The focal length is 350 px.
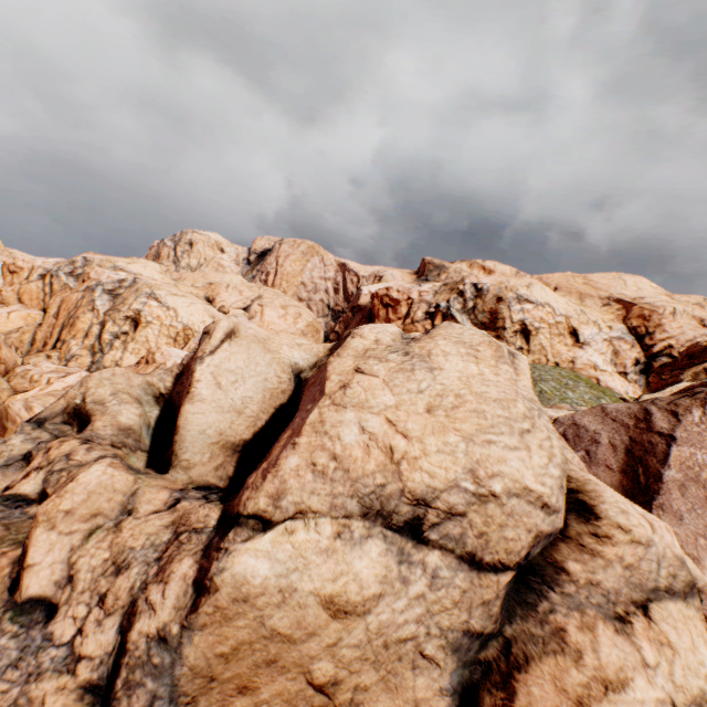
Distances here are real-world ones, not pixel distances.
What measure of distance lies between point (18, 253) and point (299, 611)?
321 feet

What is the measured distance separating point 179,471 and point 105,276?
57145 millimetres

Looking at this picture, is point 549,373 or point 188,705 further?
point 549,373

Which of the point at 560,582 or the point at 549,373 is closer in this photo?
the point at 560,582

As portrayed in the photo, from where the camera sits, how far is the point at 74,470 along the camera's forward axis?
14.5ft

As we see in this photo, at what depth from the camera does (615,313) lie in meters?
60.2

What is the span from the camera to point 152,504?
413 cm

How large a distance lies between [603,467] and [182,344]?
4607 centimetres

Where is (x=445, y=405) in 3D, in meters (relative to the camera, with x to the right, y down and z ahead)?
(0.88, 0.50, 3.36)

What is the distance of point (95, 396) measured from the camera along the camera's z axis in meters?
6.39

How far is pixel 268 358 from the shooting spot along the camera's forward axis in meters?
6.31

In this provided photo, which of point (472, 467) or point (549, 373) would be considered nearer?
point (472, 467)

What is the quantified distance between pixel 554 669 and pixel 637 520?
4.42 ft

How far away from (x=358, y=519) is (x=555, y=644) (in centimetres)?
169

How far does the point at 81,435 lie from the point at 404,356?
538cm

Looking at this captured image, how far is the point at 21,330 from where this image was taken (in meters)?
45.7

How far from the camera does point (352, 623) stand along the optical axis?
2.74 metres

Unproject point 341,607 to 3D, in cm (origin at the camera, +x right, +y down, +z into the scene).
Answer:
(-9, 196, 273)

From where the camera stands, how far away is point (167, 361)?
98.3 ft

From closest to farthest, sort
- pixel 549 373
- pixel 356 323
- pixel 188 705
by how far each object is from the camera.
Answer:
pixel 188 705, pixel 549 373, pixel 356 323

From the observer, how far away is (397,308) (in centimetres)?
6444

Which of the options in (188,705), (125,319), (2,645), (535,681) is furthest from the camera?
(125,319)

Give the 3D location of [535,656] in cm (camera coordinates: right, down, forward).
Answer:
(135, 226, 263)
